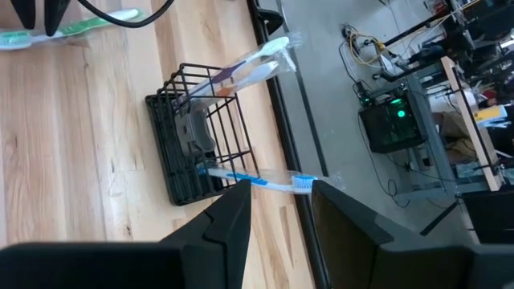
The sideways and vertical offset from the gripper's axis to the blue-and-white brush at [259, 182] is 9 millimeters left and 90 millimeters down.
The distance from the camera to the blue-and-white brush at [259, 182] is 301 millimeters.
